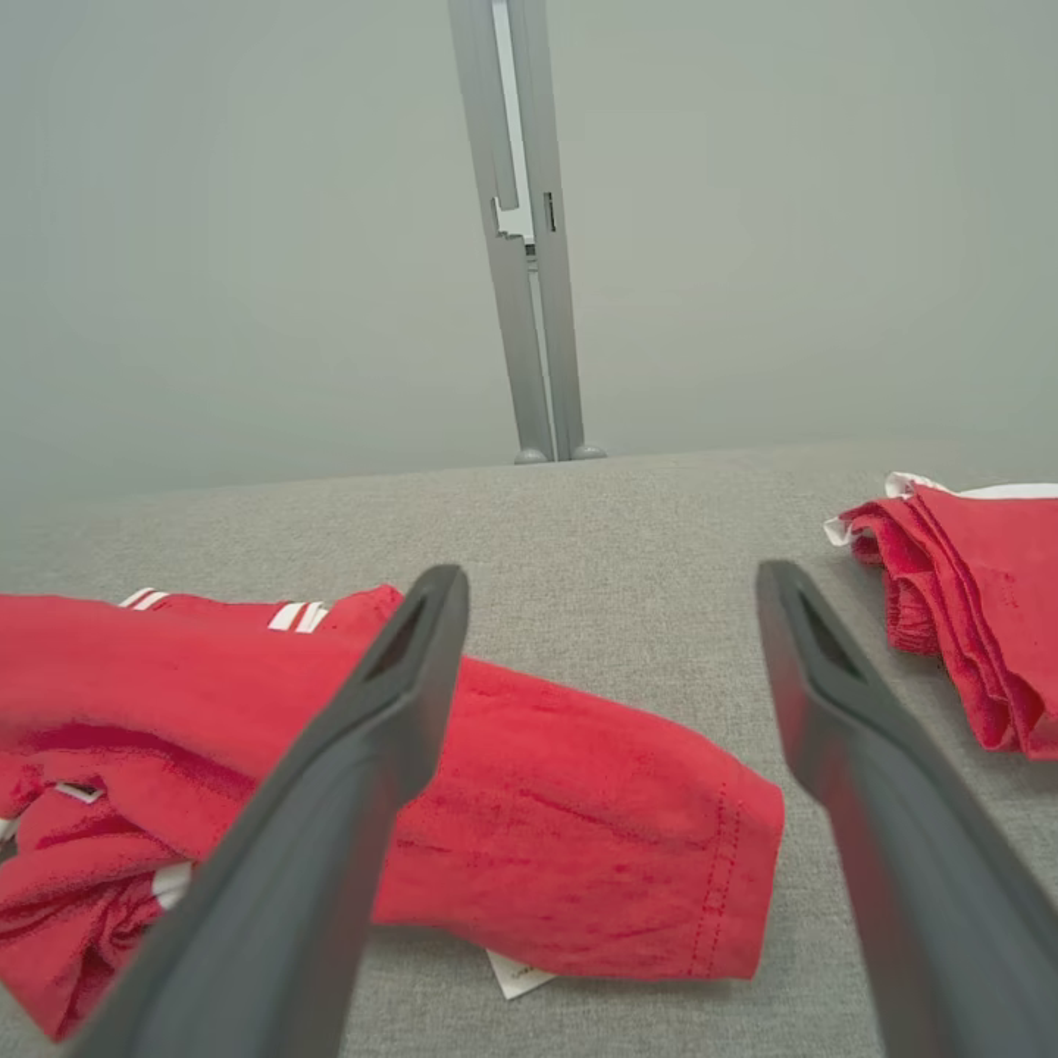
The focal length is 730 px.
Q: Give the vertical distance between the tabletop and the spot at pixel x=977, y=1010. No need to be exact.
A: 7 in
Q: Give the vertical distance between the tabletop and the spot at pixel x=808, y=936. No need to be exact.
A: 0 in
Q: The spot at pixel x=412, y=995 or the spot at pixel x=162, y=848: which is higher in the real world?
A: the spot at pixel x=162, y=848
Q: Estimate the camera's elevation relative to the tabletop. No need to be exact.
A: 9 in
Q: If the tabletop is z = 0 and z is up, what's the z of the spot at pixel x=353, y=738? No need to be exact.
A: 7 in
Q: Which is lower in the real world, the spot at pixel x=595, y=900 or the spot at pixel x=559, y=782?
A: the spot at pixel x=595, y=900
